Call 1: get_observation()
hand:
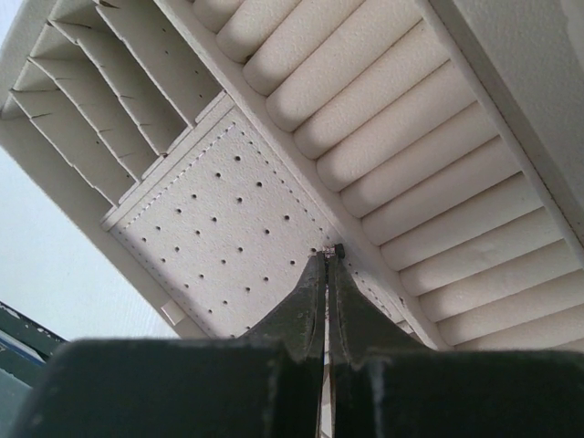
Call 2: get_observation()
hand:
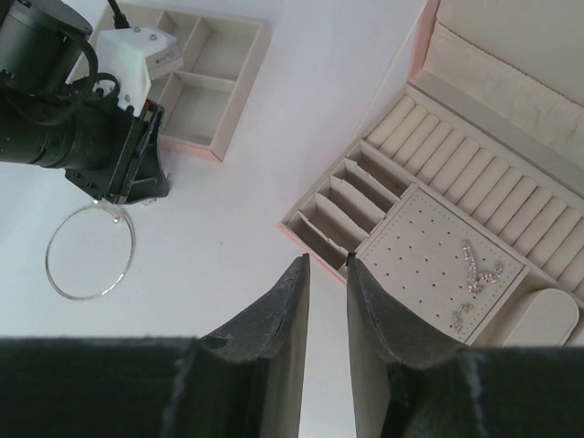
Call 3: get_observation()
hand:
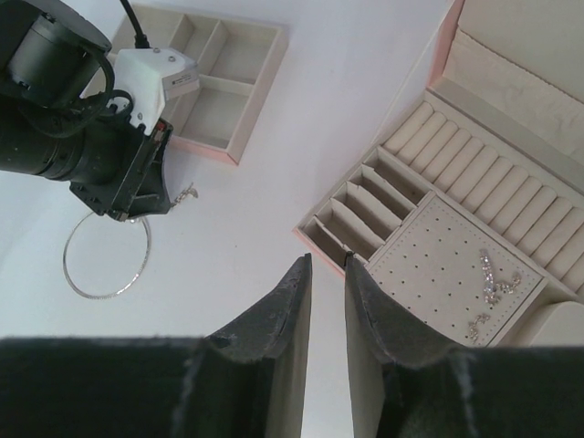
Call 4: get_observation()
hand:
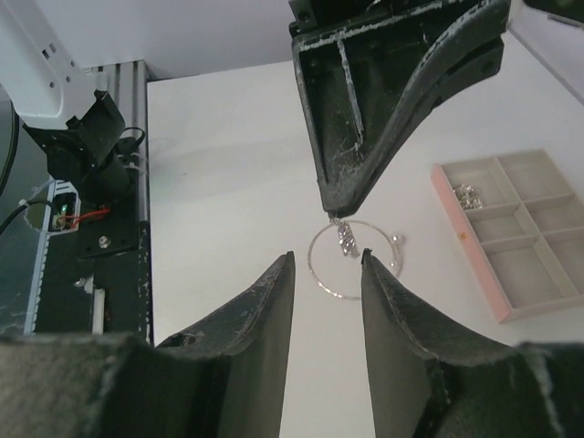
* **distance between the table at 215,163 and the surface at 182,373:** 558 mm
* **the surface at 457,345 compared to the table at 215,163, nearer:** The surface at 457,345
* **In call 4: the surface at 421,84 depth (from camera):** 171 mm
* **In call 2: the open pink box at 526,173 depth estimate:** 301 mm
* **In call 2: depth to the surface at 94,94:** 347 mm
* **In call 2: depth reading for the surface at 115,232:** 466 mm
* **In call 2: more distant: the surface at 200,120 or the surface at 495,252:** The surface at 200,120
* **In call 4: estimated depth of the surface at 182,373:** 44 mm
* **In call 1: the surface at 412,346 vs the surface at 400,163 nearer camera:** The surface at 412,346
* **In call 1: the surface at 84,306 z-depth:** 380 mm
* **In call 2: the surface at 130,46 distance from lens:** 327 mm
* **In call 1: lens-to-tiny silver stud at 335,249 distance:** 147 mm
